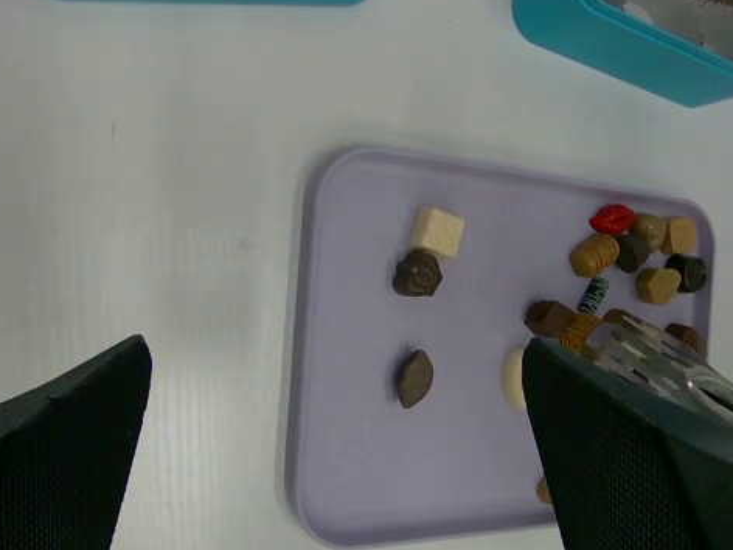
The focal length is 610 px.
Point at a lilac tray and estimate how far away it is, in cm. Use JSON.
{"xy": [384, 473], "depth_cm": 34.8}
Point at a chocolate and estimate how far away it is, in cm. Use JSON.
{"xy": [418, 277], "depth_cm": 33.6}
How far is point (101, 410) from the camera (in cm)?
12.0
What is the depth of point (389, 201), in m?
0.346
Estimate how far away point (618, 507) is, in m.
0.100
